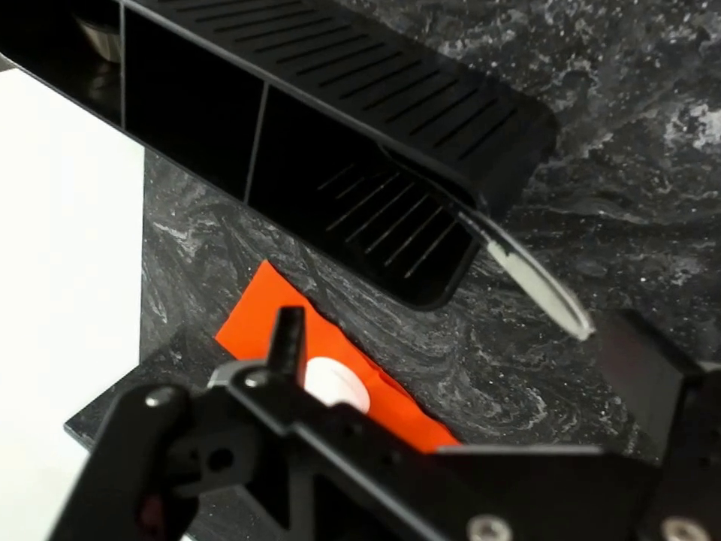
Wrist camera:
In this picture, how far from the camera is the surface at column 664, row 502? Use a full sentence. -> The surface at column 664, row 502 sits 75 millimeters from the camera.
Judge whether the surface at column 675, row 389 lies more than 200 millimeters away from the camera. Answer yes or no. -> No
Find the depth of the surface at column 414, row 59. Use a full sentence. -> From the look of it, the surface at column 414, row 59 is 256 millimeters from the camera.
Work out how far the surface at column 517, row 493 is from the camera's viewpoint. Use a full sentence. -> The camera is separated from the surface at column 517, row 493 by 86 millimeters.
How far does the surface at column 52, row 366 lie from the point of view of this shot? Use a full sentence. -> The distance from the camera to the surface at column 52, row 366 comes out to 620 millimeters.
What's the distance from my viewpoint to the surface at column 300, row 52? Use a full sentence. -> The depth of the surface at column 300, row 52 is 226 millimeters.
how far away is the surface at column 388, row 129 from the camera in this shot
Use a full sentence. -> In camera coordinates, the surface at column 388, row 129 has a depth of 193 millimeters.
